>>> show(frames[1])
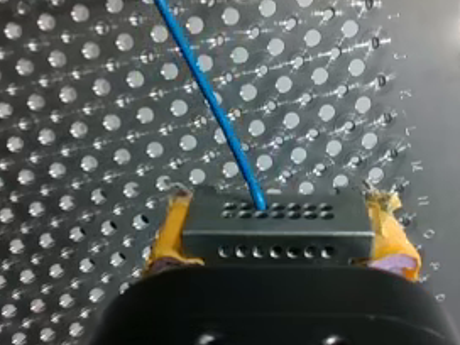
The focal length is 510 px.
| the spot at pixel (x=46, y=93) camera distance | 0.331 m. |
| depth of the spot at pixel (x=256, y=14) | 0.300 m. |
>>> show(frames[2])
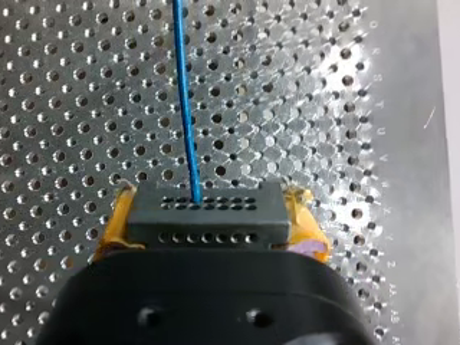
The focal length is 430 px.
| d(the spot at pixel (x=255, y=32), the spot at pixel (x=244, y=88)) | 0.044 m. |
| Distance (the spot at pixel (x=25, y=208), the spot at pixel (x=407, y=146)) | 0.305 m. |
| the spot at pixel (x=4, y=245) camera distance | 0.334 m. |
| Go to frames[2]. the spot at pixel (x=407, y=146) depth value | 0.349 m. |
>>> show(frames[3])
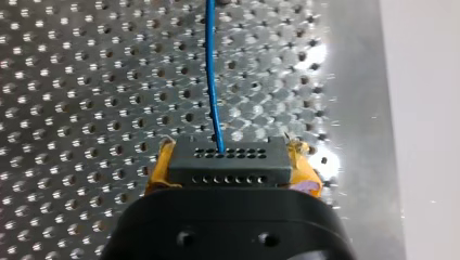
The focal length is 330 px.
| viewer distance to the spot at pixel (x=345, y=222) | 0.288 m. |
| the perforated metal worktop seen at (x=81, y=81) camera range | 0.285 m. |
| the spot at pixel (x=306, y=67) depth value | 0.288 m. |
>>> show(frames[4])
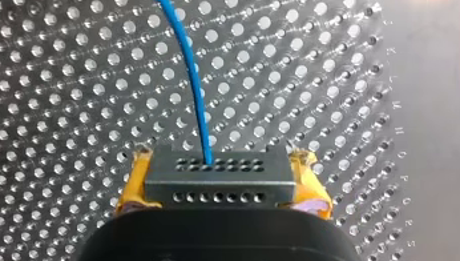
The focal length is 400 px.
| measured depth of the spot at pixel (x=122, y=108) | 0.353 m. |
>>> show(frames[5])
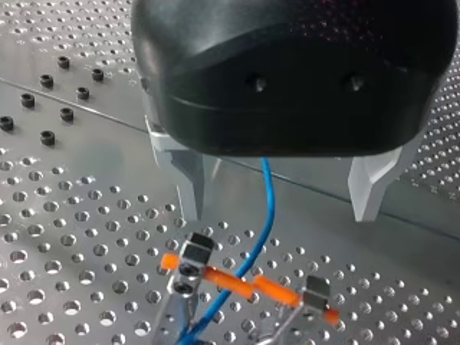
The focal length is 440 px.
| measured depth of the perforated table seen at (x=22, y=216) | 0.274 m. |
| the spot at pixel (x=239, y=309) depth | 0.271 m. |
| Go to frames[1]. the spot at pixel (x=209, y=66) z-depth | 0.311 m. |
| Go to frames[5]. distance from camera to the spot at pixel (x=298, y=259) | 0.312 m. |
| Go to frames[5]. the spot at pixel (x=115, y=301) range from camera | 0.252 m. |
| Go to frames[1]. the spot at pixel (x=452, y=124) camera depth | 0.291 m. |
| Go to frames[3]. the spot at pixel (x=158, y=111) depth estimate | 0.284 m. |
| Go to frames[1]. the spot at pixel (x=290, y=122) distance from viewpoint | 0.308 m. |
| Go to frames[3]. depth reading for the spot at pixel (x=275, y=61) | 0.289 m. |
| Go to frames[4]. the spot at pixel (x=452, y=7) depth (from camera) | 0.302 m. |
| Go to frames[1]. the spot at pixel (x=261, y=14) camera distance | 0.300 m. |
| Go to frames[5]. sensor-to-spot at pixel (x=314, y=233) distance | 0.334 m. |
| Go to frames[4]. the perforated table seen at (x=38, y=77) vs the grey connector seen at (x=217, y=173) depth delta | 0.230 m. |
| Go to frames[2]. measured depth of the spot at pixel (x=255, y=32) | 0.344 m. |
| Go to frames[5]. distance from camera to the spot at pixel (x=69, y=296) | 0.246 m. |
